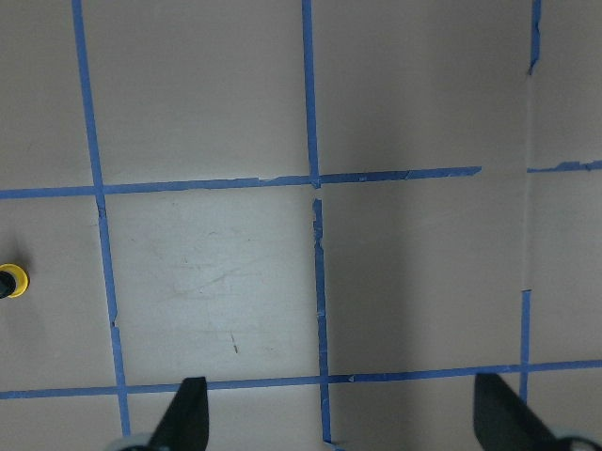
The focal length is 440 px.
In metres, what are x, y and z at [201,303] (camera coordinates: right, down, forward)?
(-0.119, 0.088, 0.508)

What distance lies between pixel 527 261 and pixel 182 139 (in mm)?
417

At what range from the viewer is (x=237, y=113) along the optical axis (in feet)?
1.556

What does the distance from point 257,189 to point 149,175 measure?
120 mm

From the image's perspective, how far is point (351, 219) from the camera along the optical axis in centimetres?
49.6

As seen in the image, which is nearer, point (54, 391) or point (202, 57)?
point (202, 57)

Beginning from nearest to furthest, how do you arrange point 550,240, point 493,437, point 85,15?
point 493,437
point 85,15
point 550,240

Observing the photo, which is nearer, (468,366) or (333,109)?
(333,109)

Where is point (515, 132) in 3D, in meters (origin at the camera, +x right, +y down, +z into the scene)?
(0.236, -0.106, 0.484)

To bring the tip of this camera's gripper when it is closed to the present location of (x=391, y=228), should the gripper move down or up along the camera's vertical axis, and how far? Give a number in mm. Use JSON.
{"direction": "up", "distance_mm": 56}

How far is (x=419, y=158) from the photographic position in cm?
48.6

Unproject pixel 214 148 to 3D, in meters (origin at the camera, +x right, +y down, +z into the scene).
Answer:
(-0.098, -0.086, 0.480)

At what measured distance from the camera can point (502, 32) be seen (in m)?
0.466

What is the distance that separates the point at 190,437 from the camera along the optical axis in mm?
124

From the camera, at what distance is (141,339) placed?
1.686ft

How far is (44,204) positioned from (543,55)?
0.572 metres

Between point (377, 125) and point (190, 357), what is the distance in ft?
1.134

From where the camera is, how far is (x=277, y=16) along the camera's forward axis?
18.09 inches

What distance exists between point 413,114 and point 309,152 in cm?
12.1

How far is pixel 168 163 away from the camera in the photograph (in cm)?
48.2

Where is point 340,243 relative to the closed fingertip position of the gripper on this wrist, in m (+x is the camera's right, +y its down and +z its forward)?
(0.030, -0.039, 0.340)

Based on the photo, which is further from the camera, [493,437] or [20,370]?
[20,370]

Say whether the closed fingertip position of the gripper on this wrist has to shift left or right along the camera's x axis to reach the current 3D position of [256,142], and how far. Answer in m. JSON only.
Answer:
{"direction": "left", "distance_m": 0.064}

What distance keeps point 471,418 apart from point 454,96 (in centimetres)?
38.7

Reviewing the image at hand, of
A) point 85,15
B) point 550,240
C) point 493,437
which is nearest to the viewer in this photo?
point 493,437

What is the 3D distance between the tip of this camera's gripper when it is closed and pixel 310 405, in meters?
0.404

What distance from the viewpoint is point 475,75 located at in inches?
18.62
